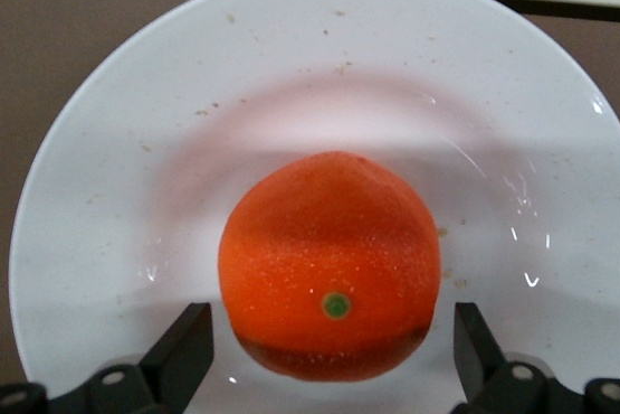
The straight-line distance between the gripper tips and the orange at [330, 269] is 52 mm.
